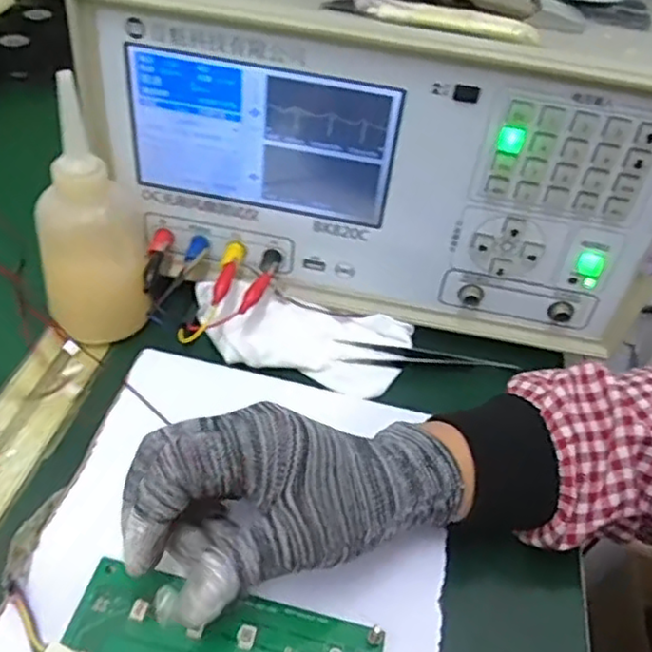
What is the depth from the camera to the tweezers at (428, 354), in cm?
44.0
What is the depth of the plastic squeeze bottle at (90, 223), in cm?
40.3
